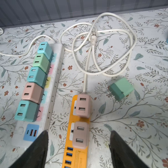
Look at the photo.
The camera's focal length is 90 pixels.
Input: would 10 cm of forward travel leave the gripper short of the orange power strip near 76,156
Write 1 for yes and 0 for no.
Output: 0
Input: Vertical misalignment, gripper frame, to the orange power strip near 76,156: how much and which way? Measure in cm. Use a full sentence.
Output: In the tool frame, the orange power strip near 76,156's up/down displacement from the approach line is 12.7 cm down.
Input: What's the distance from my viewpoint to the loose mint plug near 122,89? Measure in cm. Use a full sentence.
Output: The depth of the loose mint plug near 122,89 is 23.7 cm.
